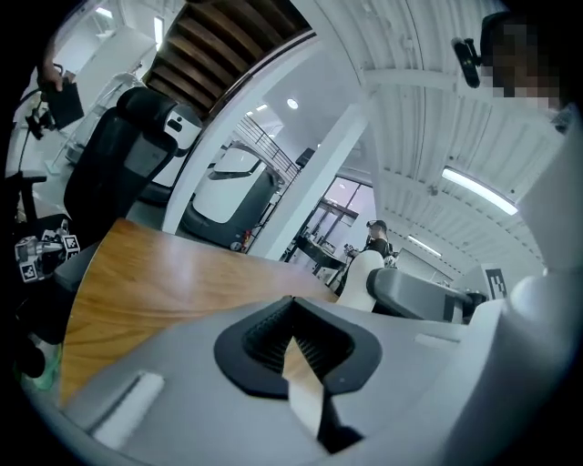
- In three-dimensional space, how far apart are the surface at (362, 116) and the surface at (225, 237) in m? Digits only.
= 2.04
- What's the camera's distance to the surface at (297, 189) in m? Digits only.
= 1.30
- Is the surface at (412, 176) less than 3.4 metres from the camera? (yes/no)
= yes
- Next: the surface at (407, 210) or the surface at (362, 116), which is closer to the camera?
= surface at (362, 116)
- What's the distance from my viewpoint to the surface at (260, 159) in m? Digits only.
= 1.27
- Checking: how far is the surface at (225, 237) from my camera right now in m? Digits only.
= 1.36
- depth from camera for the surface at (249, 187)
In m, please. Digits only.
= 1.30
